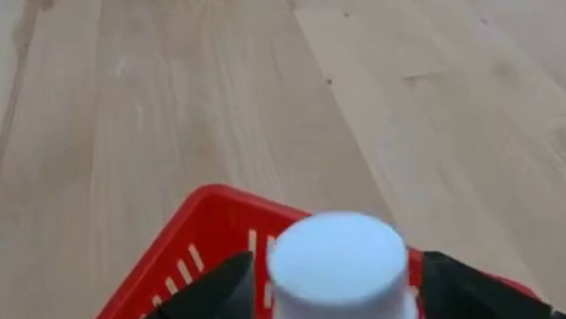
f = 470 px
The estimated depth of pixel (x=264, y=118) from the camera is 27.5 centimetres.
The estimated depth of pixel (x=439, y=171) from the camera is 24.2 centimetres.
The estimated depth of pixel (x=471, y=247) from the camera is 20.8 centimetres.
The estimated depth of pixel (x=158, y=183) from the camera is 24.0 centimetres.
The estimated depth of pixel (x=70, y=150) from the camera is 25.8 centimetres.
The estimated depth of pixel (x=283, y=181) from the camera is 23.9 centimetres.
